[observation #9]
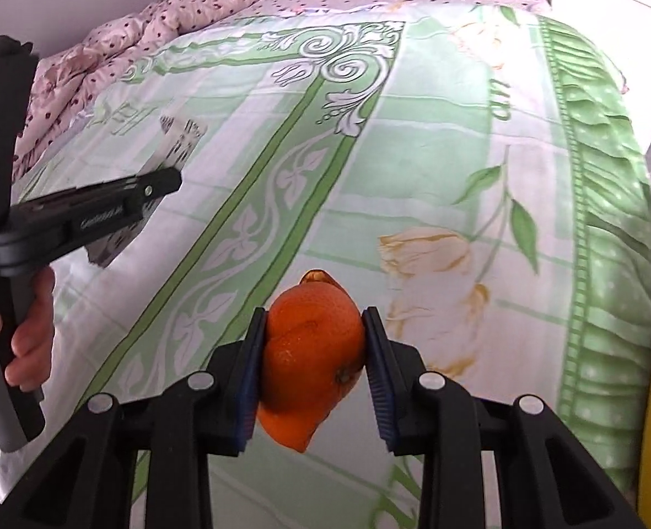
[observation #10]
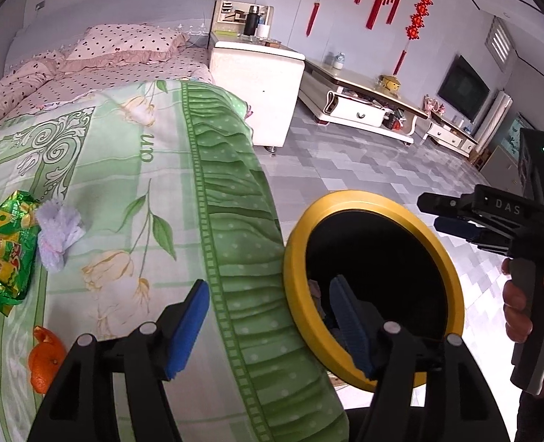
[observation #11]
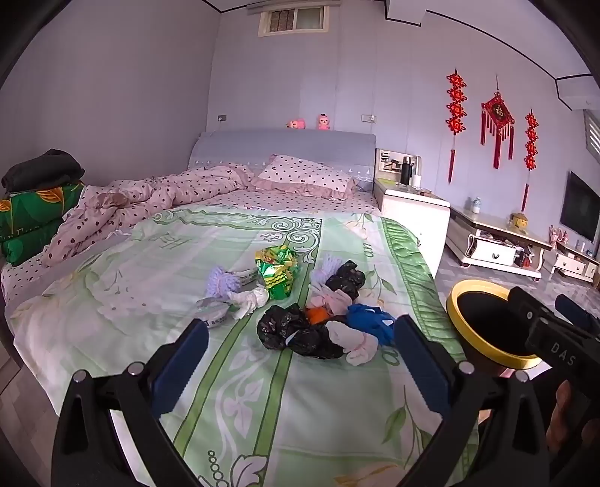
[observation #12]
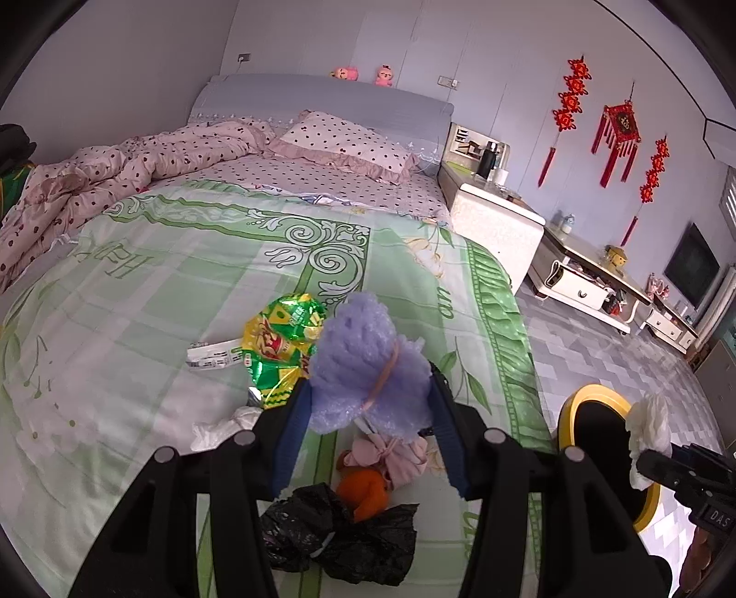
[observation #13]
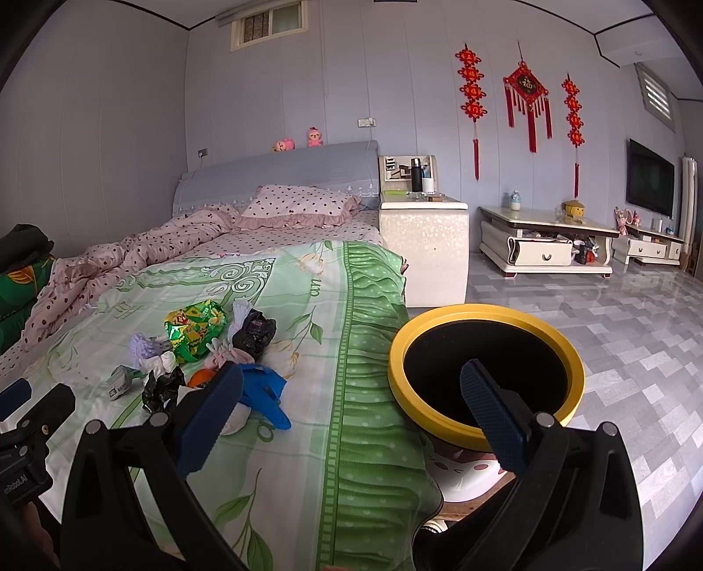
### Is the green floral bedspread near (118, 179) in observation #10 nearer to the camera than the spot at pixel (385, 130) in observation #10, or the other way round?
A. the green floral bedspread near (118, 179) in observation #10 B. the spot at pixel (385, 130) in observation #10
A

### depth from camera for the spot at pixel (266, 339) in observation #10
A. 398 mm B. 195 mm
B

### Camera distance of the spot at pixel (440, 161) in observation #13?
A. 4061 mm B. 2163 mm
B

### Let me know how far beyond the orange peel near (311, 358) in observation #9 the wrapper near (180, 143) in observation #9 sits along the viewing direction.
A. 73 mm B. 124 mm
B

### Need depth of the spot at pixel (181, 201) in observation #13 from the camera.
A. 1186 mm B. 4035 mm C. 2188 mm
C

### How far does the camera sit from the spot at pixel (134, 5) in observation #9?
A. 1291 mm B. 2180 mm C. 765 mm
A

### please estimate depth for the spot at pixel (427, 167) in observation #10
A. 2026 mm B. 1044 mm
A

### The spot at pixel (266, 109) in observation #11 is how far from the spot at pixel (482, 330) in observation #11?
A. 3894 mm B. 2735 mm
B

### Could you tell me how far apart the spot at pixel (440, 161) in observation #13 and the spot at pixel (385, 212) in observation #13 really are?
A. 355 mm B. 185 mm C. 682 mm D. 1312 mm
D

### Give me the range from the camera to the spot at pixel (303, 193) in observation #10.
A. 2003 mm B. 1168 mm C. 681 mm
B

